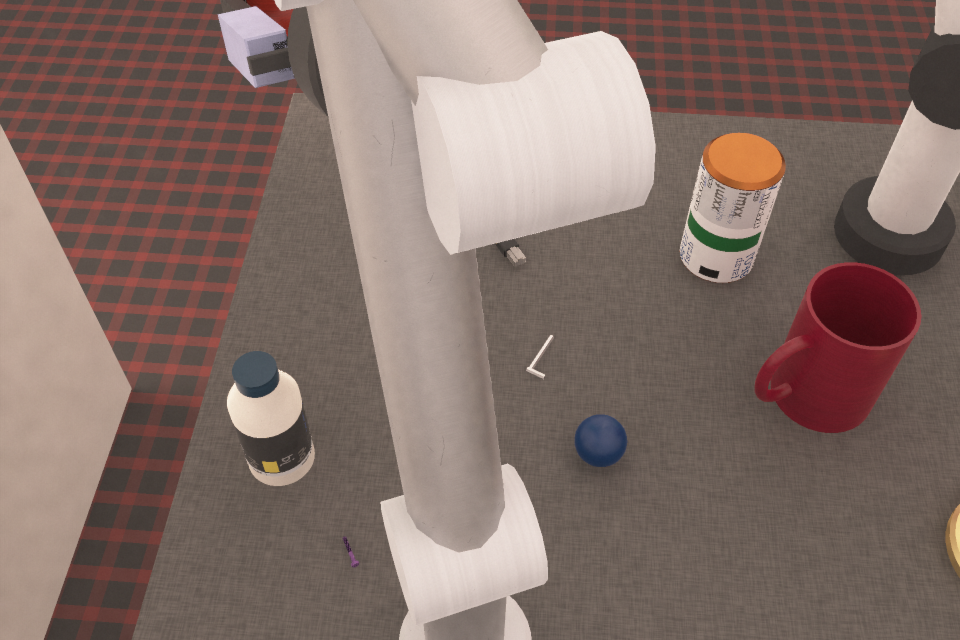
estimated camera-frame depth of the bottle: 681 mm
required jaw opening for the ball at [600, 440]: 38 mm
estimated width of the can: 65 mm
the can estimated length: 131 mm
